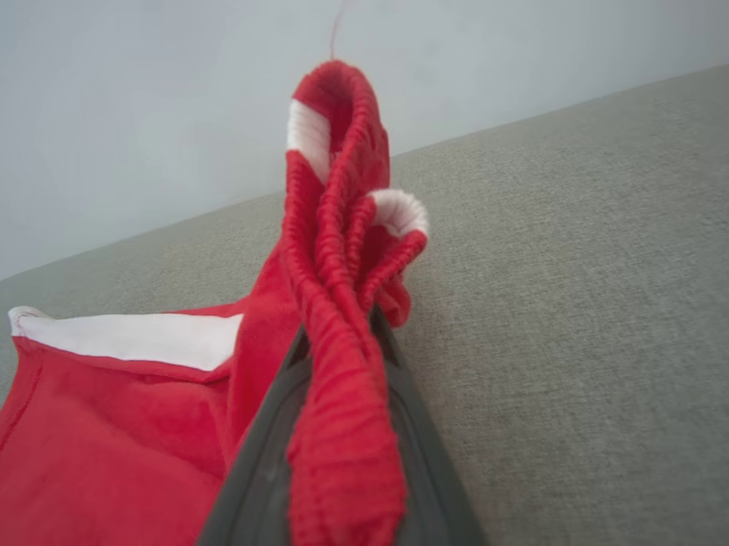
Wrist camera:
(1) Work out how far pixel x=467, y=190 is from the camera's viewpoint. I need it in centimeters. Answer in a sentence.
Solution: The camera sees pixel x=467, y=190 at a depth of 24.4 centimeters.
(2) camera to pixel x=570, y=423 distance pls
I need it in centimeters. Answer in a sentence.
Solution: Pixel x=570, y=423 lies at roughly 12.4 centimeters from the camera.
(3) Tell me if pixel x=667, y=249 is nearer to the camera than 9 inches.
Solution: yes
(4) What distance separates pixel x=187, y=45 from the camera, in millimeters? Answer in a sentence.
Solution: Relative to the camera, pixel x=187, y=45 sits at a depth of 430 millimeters.
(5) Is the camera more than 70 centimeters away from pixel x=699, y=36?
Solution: no
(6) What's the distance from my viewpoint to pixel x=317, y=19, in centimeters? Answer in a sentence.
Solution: Pixel x=317, y=19 has a depth from the camera of 41.0 centimeters.
